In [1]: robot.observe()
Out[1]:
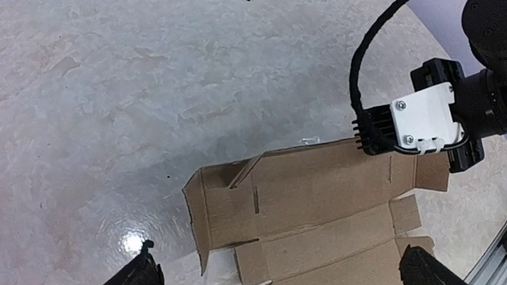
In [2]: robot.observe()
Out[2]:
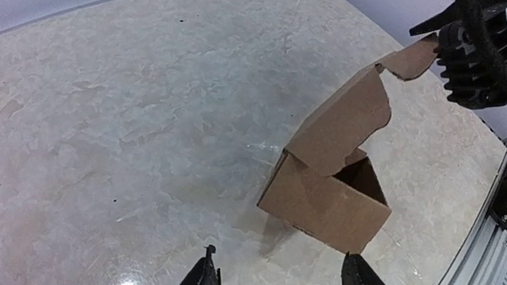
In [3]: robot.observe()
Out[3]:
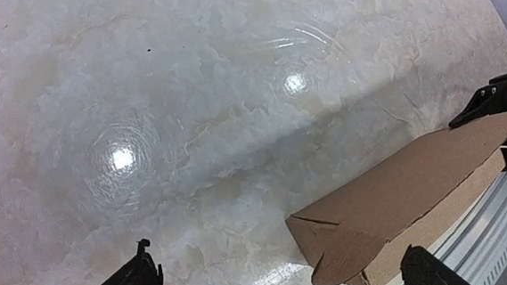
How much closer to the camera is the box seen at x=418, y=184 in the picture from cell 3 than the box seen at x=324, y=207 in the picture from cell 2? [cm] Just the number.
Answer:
3.4
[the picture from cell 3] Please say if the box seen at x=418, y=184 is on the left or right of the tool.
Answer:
right
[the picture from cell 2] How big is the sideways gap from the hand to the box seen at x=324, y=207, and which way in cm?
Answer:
right by 3.6
